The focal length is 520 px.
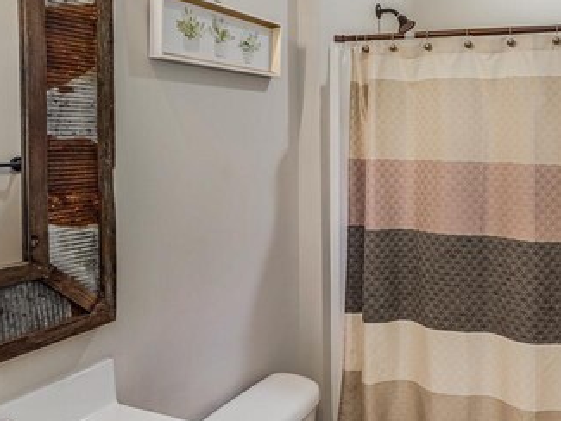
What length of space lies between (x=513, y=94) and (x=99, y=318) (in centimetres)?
131

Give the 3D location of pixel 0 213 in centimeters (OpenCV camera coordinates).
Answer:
(-49, 0, 106)

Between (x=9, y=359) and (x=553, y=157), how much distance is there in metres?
1.47

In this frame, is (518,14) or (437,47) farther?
(518,14)

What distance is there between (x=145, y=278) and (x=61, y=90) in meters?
0.48

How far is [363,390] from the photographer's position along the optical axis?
6.20ft

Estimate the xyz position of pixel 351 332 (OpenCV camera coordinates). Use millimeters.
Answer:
(266, 435, 1896)

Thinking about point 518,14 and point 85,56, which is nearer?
point 85,56

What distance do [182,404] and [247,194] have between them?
0.61 meters

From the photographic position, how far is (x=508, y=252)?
160 centimetres

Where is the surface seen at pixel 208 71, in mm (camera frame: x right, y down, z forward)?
(-191, -390, 1478)

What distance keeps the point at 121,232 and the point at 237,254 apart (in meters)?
0.43

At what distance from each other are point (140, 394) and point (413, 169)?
1040 millimetres

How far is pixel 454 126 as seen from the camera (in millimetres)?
1658

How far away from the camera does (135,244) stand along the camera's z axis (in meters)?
1.33

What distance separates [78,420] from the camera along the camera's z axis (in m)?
1.21

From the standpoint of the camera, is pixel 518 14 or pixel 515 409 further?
pixel 518 14

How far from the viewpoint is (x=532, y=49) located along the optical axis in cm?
150

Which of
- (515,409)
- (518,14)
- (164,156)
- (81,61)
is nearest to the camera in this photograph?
(81,61)

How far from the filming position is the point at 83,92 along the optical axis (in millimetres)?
1149

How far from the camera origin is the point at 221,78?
5.00 feet

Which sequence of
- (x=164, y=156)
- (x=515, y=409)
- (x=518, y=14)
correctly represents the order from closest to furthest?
(x=164, y=156), (x=515, y=409), (x=518, y=14)

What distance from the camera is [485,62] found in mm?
1587
